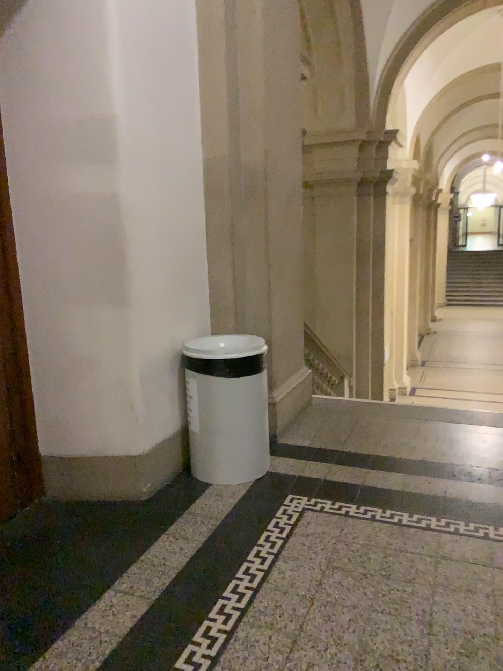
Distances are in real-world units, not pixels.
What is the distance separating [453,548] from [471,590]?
10.3 inches

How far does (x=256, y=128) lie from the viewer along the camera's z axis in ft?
10.5

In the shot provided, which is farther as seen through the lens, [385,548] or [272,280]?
[272,280]

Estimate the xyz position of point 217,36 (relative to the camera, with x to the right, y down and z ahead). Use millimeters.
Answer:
(-181, -1595, 3033)

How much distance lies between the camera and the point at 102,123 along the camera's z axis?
8.13 ft

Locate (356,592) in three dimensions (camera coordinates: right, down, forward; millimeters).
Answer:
(383, 956, 2004)

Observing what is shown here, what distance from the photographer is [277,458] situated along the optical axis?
3.22m

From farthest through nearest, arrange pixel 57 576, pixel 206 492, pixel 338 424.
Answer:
pixel 338 424, pixel 206 492, pixel 57 576

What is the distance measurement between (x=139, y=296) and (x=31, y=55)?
1.16 meters

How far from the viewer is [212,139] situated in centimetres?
312

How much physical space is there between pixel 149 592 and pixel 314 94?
3.45 meters

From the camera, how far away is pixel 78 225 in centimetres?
258

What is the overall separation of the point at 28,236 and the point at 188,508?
150 centimetres

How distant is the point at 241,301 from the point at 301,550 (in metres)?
1.56

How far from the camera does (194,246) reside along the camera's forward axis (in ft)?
10.4

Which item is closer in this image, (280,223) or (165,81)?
(165,81)

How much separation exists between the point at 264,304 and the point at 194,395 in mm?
820

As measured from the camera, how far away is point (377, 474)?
297cm

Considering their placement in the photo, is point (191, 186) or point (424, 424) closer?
point (191, 186)

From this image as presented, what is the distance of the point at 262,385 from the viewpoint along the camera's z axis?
2.99 m

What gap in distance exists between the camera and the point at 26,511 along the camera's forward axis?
2670mm

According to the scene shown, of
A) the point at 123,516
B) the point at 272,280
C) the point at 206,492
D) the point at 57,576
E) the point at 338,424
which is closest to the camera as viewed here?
the point at 57,576

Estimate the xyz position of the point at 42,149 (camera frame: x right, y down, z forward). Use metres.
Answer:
(-0.95, -0.82, 2.53)
